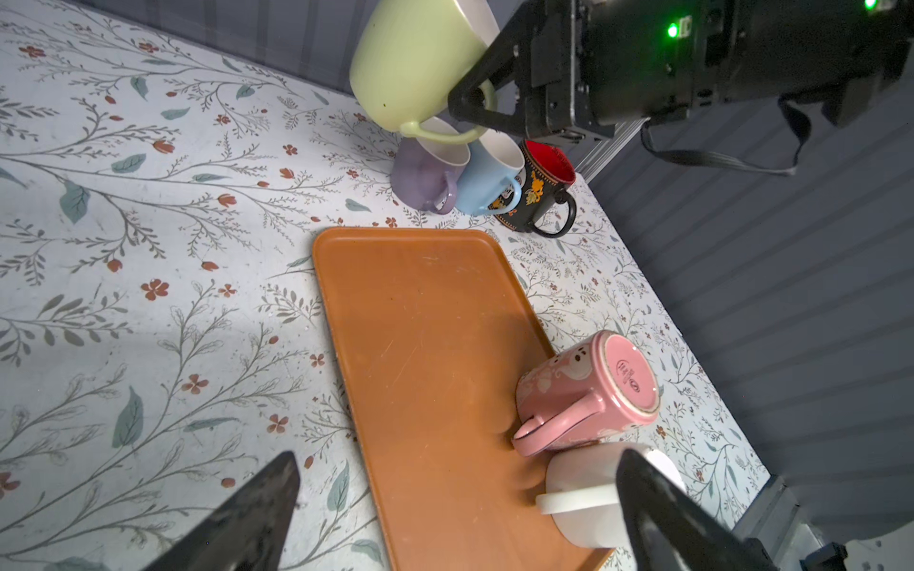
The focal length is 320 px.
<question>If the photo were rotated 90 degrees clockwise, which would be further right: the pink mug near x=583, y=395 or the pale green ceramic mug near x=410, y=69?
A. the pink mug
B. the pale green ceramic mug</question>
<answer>B. the pale green ceramic mug</answer>
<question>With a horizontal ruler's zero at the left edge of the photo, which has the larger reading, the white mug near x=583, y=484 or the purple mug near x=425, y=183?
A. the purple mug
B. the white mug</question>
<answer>B. the white mug</answer>
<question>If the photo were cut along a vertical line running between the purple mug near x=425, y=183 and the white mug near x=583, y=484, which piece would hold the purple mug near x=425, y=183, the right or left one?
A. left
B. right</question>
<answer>A. left</answer>
